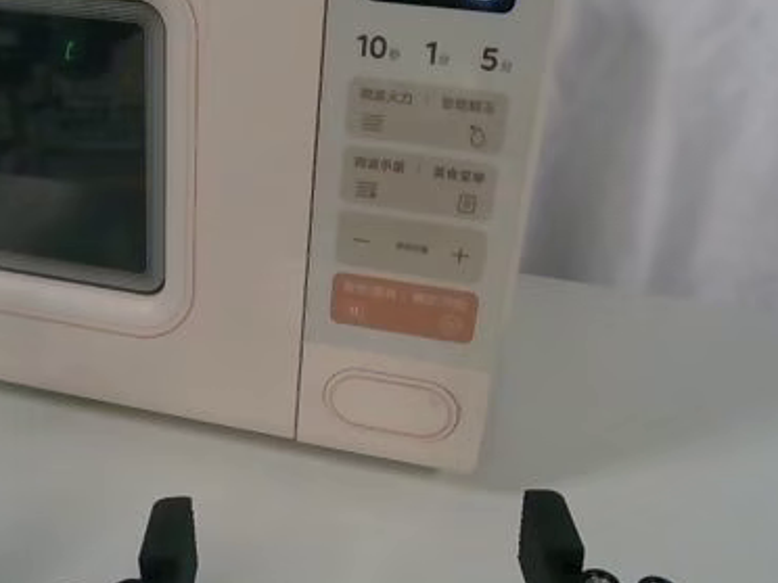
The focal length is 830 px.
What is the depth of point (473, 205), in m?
0.316
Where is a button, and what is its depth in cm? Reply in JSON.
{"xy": [396, 406], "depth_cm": 35.6}
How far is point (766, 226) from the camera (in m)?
0.645
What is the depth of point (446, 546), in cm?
33.9
